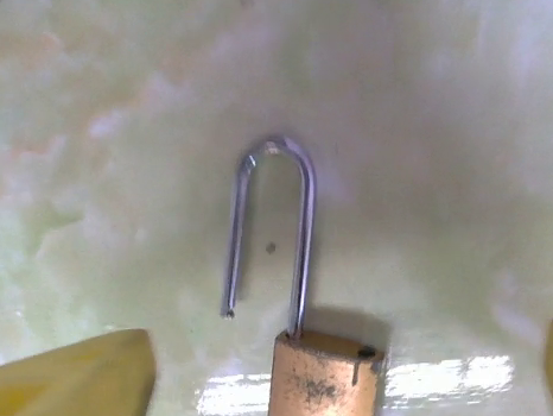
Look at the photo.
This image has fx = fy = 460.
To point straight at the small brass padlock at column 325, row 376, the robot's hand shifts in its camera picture down.
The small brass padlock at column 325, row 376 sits 120 mm from the camera.
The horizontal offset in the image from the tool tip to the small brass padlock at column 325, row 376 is 6 mm to the left.
